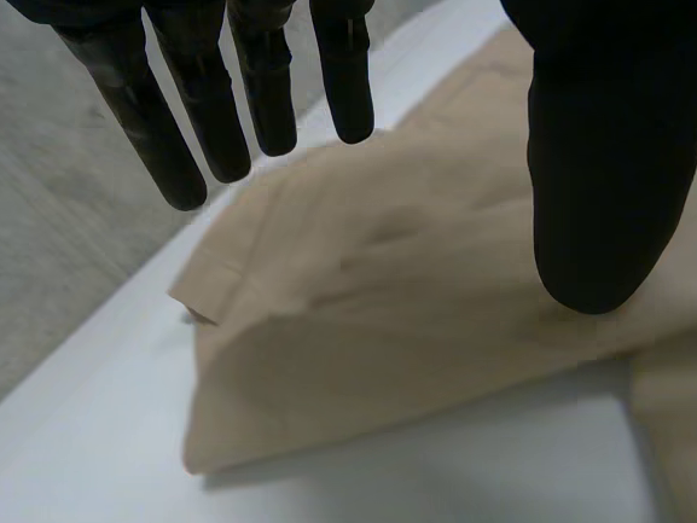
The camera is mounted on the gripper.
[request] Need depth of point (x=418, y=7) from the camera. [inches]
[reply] It's roughly 34.2 inches from the lens.
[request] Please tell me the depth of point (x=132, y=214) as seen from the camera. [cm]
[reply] It's about 51.9 centimeters away.
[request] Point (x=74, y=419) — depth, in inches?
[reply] Depth: 13.7 inches.
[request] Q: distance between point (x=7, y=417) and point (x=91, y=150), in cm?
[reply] About 26.8 centimeters.
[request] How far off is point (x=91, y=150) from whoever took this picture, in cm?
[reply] The camera is 49.4 centimeters from point (x=91, y=150).
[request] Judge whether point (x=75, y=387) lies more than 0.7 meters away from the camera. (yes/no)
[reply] no
